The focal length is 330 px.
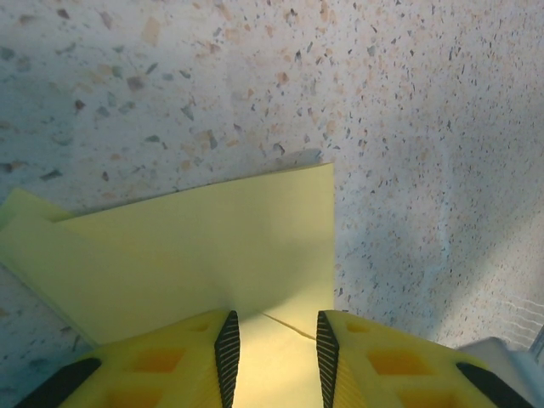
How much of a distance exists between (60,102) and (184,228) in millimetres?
36

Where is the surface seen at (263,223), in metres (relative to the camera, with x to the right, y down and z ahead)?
(-0.003, 0.006, 0.095)

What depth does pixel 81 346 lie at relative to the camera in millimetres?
70

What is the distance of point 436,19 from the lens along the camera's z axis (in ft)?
0.46

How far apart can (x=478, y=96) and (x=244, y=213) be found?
162 millimetres

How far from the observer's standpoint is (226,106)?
82mm

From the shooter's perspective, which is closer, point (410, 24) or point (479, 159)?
point (410, 24)

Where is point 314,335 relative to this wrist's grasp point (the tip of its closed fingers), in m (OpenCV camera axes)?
(0.014, 0.014, 0.028)

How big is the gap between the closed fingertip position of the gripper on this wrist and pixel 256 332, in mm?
12

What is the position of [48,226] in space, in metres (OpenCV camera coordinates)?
(-0.042, 0.004, 0.062)

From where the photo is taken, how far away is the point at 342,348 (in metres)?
0.07

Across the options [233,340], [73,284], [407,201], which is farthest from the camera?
[407,201]

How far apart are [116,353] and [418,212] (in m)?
0.14

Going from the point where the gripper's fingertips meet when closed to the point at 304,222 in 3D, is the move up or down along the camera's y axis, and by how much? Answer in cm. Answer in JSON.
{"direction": "up", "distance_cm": 2.8}

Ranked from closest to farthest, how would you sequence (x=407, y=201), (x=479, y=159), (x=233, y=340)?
(x=233, y=340) → (x=407, y=201) → (x=479, y=159)

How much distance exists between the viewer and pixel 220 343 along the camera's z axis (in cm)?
7.3

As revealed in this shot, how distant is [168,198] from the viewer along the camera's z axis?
76 millimetres

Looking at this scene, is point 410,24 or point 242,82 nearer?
point 242,82

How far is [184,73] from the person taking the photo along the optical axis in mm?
74

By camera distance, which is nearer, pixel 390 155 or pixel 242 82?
pixel 242 82

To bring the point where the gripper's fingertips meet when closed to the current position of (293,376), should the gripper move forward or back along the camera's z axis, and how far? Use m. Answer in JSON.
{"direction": "forward", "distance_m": 0.024}

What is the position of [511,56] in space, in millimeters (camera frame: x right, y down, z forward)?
(147, -90, 201)

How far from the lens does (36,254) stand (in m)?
0.06

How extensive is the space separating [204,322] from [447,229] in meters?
0.15

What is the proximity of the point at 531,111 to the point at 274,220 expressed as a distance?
25.6 centimetres

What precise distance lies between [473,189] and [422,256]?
0.06 meters

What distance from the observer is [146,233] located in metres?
0.07
